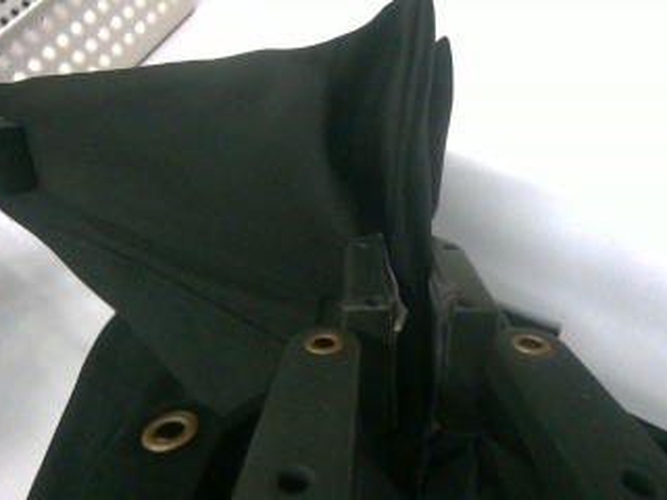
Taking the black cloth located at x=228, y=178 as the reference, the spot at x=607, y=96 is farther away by 0.06 m.
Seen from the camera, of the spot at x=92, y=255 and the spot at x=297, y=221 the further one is the spot at x=92, y=255.
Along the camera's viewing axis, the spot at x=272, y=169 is 0.15 m out.
